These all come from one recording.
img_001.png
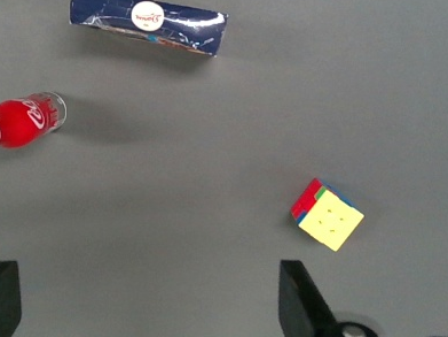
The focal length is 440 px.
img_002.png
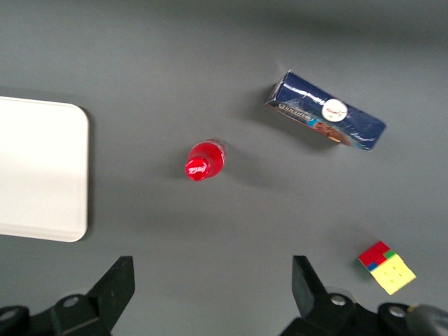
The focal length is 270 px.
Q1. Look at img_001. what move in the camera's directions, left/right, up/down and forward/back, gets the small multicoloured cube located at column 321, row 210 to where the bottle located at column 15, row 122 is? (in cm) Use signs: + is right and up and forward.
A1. (-33.7, 10.6, -7.1)

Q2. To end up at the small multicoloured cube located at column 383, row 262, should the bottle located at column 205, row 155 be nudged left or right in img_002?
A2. right

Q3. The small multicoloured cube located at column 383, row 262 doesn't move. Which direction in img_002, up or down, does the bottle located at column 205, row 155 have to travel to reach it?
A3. down

